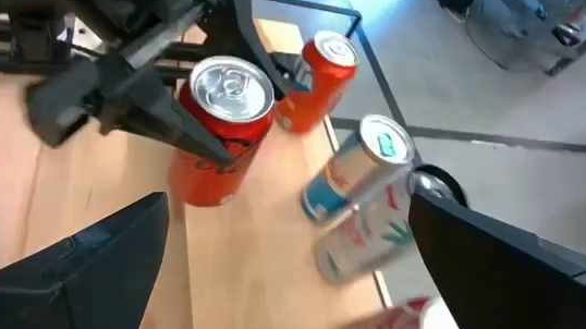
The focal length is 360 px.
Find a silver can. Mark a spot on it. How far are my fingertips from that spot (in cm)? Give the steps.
Where the fingertips would meet: at (298, 210), depth ≈ 10.9 cm
Silver can: at (371, 239), depth ≈ 28.5 cm
Ahead = object depth − fingertip depth = 28.5 − 10.9 = 17.6 cm
Right of the fingertips ≈ 7.6 cm
Down from the fingertips ≈ 5.3 cm
Straight-line distance = √(ahead² + right² + down²) = √(17.6² + 7.6² + 5.3²) = 19.9 cm
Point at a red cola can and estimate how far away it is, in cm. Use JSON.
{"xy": [227, 93], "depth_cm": 22.4}
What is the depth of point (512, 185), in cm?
192.2
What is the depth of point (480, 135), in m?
2.093
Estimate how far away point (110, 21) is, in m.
0.196
